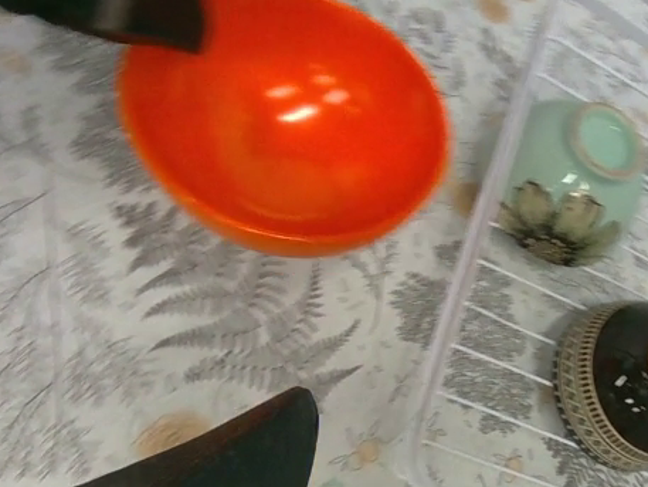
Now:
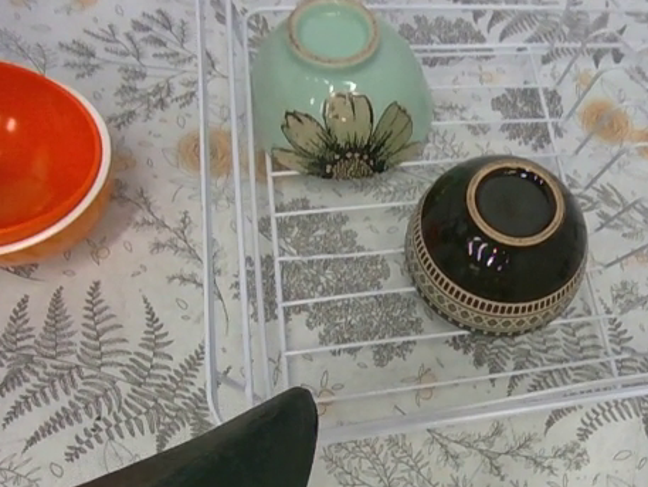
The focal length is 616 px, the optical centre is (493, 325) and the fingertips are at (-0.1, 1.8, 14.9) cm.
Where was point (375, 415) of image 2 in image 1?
[460, 475]
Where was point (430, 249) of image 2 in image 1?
[595, 365]
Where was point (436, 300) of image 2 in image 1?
[569, 406]
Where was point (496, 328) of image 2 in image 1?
[604, 458]
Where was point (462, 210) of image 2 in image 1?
[643, 353]
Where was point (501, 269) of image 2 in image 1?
[636, 411]
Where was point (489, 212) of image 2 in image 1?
out of view
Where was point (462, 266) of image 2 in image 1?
[608, 392]
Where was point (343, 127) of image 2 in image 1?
[568, 219]
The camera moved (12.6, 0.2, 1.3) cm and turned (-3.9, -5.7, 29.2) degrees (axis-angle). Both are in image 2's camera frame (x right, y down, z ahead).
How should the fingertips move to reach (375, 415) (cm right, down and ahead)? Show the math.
Same point in image 1: (460, 475)
Lens distortion: small
With the camera's turn undone = (460, 475) rotated by (3.9, 5.7, -29.2) degrees = (585, 415)
Parallax in x = 585 - 375 = 210 px
Pixels from centre = 585 - 493 = 92 px
Depth = (focal length · move right - pixels from centre · move ahead) / parallax = (616 · 12.6 - 92 · 1.3) / 210 = (7761.6 - 119.6) / 210 = 7642 / 210 = 36.4 cm
Right of the camera = (x - centre x) · depth / focal length = (375 - 493) · 36.4 / 616 = -7.0 cm
Down from the camera = (y - centre y) · depth / focal length = (415 - 325) · 36.4 / 616 = 5.3 cm
Offset = (right, down, depth) - fingertips = (-7.0, 5.3, 36.4) - (-0.1, 1.8, 14.9) = (-6.9, 3.5, 21.5) cm
If I closed now, would that point be between the fingertips? no
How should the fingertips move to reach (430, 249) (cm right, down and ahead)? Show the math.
Same point in image 1: (595, 365)
Lens distortion: small
With the camera's turn undone = (595, 365) rotated by (3.9, 5.7, -29.2) degrees = (653, 254)
Parallax in x = 653 - 430 = 223 px
Pixels from centre = 653 - 493 = 160 px
Depth = (focal length · move right - pixels from centre · move ahead) / parallax = (616 · 12.6 - 160 · 1.3) / 223 = (7761.6 - 208) / 223 = 7553.6 / 223 = 33.9 cm
Right of the camera = (x - centre x) · depth / focal length = (430 - 493) · 33.9 / 616 = -3.5 cm
Down from the camera = (y - centre y) · depth / focal length = (249 - 325) · 33.9 / 616 = -4.2 cm
Offset = (right, down, depth) - fingertips = (-3.5, -4.2, 33.9) - (-0.1, 1.8, 14.9) = (-3.4, -6.0, 19.0) cm
If I closed now, would that point be between the fingertips? no
